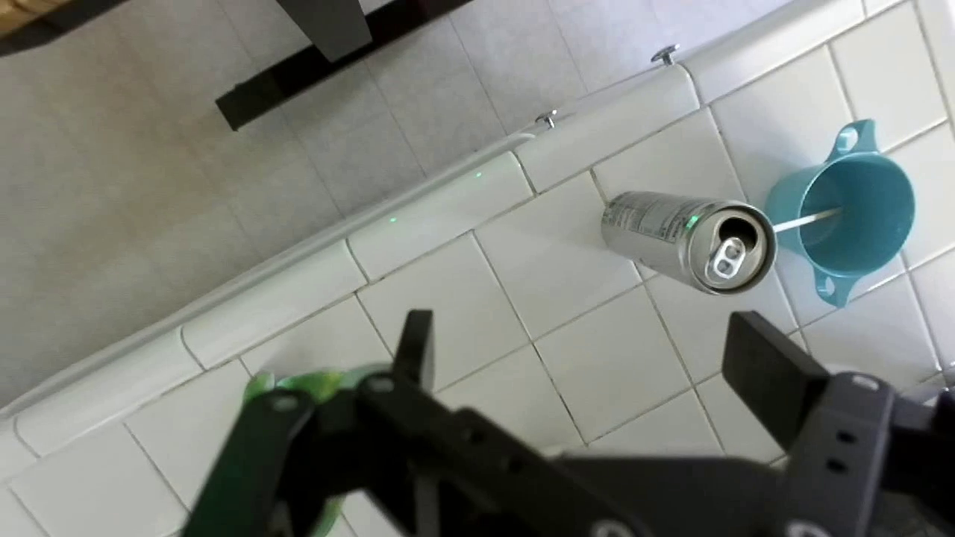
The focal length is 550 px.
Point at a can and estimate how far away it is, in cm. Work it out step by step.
Position in the image: (664, 231)
Edges: (683, 283), (692, 196)
Size in the image = √((692 - 683)² + (283 - 196)²) = 87 px
True size ≈ 5.6 cm
Distance from the camera = focal length · true size / size in the image = 550 · 5.6 / 87 = 35.4 cm
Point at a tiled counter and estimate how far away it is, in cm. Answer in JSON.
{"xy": [567, 253], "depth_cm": 46.4}
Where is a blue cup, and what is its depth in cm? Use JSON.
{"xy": [865, 201], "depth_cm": 44.3}
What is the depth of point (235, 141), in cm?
130.2
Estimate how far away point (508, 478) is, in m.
0.082
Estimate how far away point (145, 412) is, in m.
0.456
